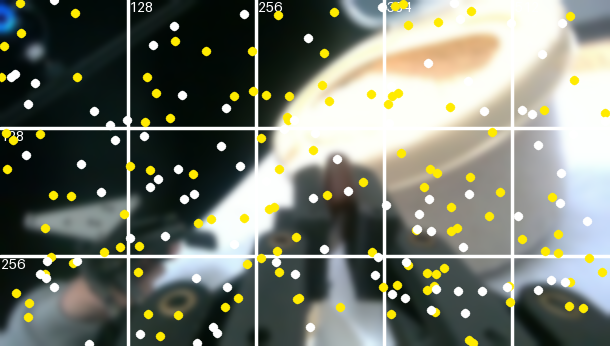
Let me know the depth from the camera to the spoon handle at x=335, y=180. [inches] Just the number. 3.7
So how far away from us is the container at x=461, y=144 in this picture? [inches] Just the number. 5.7
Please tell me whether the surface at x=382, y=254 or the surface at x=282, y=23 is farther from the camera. surface at x=282, y=23
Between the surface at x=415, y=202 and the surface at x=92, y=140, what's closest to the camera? surface at x=415, y=202
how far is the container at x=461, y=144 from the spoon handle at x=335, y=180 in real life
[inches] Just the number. 3.2
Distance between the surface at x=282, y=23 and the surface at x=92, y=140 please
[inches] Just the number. 34.3
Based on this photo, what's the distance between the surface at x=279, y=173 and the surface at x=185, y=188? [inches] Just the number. 30.1
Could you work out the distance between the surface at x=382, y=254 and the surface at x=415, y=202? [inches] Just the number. 4.2
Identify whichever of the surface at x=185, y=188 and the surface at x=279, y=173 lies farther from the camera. surface at x=185, y=188
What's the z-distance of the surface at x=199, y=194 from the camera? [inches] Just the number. 48.0
